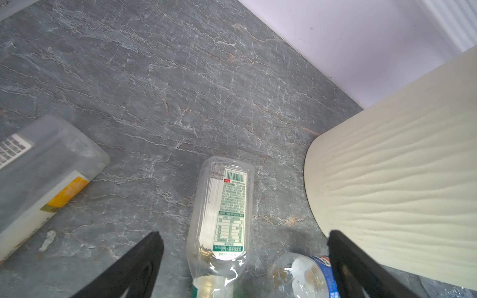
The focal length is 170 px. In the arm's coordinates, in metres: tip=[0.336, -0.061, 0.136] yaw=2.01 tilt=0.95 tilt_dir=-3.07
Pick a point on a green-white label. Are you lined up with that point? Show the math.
Green-white label: pixel (227, 248)
Going straight down, the gripper lands at: (205, 236)
Offset right in the image: about 0.021 m
Offset up in the image: about -0.010 m
Image right, in the arm's axes = (cos(yaw), sin(yaw)) = (cos(2.01), sin(2.01)) = (-0.425, 0.905)
Image up, in the arm's axes = (-sin(yaw), cos(yaw)) = (-0.905, -0.425)
Move = offset right * image right + offset up * image up = 0.021 * (-0.425, 0.905) + (-0.010) * (-0.905, -0.425) = (0.000, 0.023) m
New position = tip + move = (0.336, -0.061) + (0.000, 0.023) = (0.336, -0.038) m
Distance to move = sqrt(0.000^2 + 0.023^2) = 0.023 m
Lined up (within 0.02 m)? 0.023 >= 0.02, so no
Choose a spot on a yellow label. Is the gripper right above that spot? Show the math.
Yellow label: pixel (78, 183)
Going straight down, the gripper lands at: (205, 236)
Offset right in the image: about -0.107 m
Offset up in the image: about 0.040 m
Image right, in the arm's axes = (cos(yaw), sin(yaw)) = (cos(2.01), sin(2.01)) = (-0.425, 0.905)
Image up, in the arm's axes = (-sin(yaw), cos(yaw)) = (-0.905, -0.425)
Move = offset right * image right + offset up * image up = -0.107 * (-0.425, 0.905) + 0.040 * (-0.905, -0.425) = (0.009, -0.114) m
New position = tip + move = (0.336, -0.061) + (0.009, -0.114) = (0.345, -0.175) m
Distance to move = sqrt(0.009^2 + (-0.114)^2) = 0.114 m
Lined up (within 0.02 m)? 0.114 >= 0.02, so no
